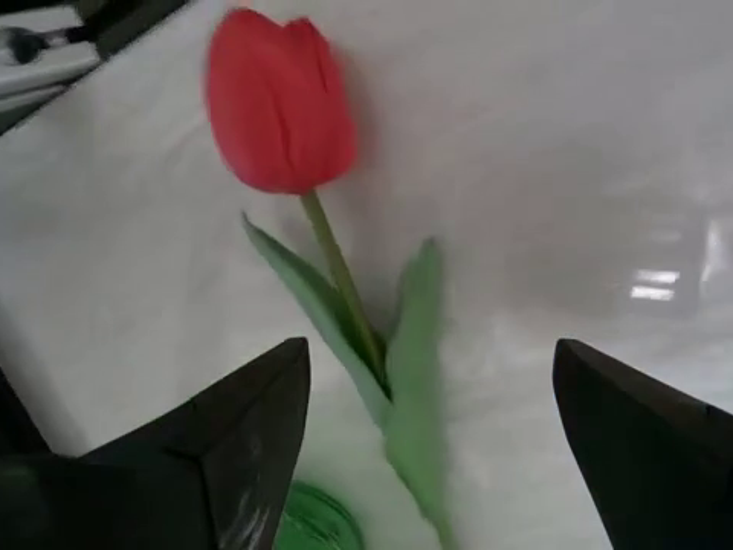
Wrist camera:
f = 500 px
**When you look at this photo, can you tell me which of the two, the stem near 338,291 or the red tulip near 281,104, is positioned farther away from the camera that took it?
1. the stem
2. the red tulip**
1.

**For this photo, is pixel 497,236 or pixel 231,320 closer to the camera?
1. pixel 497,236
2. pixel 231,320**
1.

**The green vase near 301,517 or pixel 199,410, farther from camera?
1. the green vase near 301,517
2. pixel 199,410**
1.

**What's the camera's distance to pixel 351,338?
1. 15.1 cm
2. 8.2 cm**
1.

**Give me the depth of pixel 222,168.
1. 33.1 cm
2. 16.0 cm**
2.

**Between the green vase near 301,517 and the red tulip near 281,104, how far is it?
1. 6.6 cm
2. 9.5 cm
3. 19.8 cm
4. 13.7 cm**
4.

